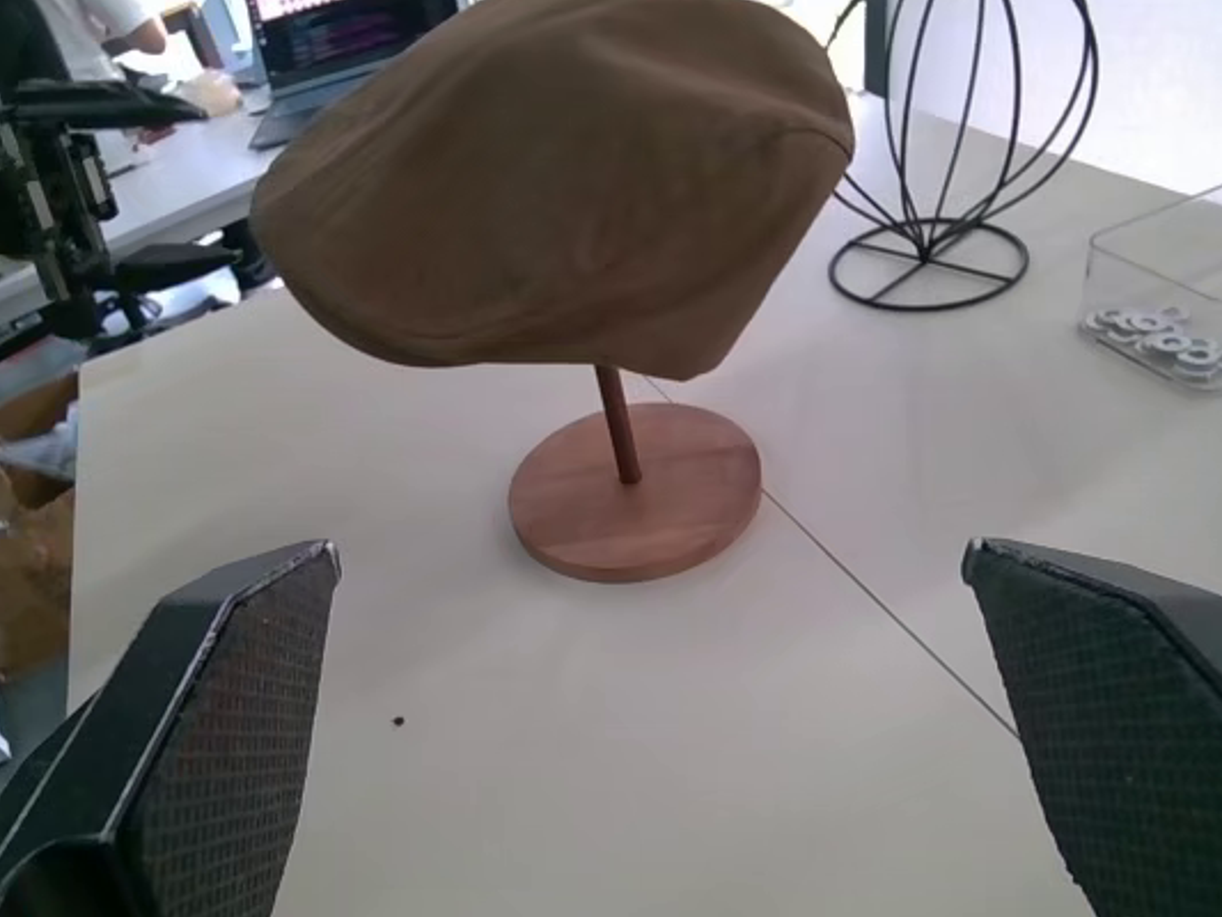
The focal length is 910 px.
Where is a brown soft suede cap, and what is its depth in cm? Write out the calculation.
Pixel: (585, 175)
Edge pixels: (283, 155), (835, 184)
Apparent size = √((835 − 283)² + (184 − 155)²) = 553 px
Actual size ≈ 21.8 cm
Distance from the camera = focal length × actual size / apparent size = 910 × 21.8 / 553 = 35.9 cm
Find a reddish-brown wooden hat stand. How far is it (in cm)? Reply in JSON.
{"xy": [631, 496], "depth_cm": 50.9}
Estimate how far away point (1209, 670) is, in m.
0.07
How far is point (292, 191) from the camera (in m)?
0.36
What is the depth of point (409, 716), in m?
0.44
